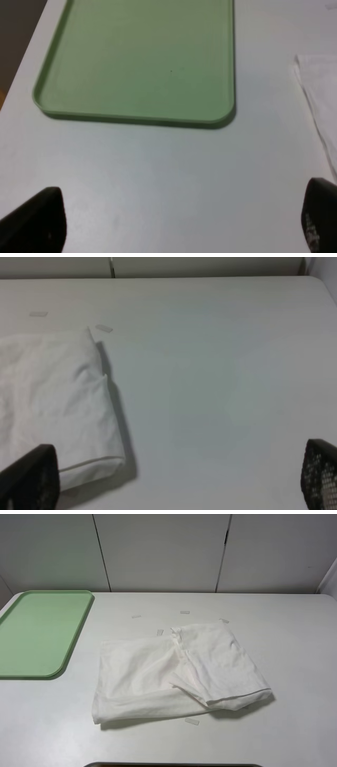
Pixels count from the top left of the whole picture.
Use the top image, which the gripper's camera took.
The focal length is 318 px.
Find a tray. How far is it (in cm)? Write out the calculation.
Location: (142, 58)
Edges: (43, 64), (234, 64)
Size in pixels = 234 - 43 = 191 px
True size ≈ 24.0 cm
Distance from the camera = focal length * true size / size in pixels = 318 * 24.0 / 191 = 40.0 cm
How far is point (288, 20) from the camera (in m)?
0.45
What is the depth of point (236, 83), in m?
0.39
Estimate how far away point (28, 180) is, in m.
0.34
